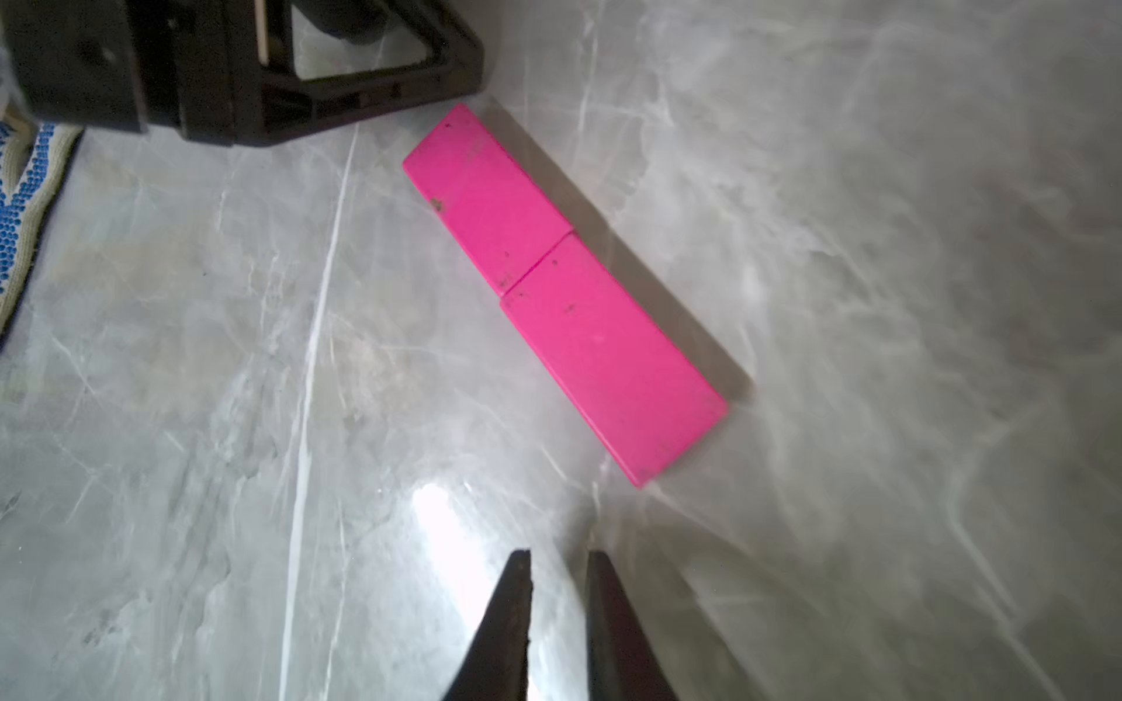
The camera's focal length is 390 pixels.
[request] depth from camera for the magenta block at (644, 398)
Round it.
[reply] 10 cm.
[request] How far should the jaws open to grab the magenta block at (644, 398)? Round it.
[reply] 3 cm.
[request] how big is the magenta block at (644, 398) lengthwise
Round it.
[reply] 12 cm.
